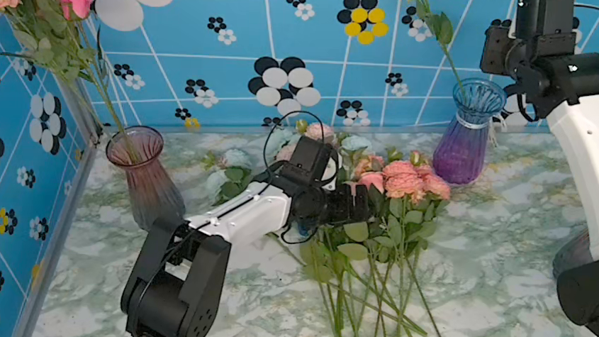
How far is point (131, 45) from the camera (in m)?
1.09
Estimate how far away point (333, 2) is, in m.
1.03
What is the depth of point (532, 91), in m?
0.62
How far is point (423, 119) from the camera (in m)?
1.26
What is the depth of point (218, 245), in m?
0.56
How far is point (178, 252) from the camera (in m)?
0.61
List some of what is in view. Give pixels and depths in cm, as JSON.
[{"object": "pink grey ribbed glass vase", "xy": [158, 207], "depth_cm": 99.2}]
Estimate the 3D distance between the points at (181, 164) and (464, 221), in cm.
62.3
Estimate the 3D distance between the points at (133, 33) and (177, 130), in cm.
26.3
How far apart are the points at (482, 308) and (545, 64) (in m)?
0.50
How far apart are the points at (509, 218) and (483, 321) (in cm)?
24.5
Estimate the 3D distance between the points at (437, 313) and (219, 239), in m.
0.52
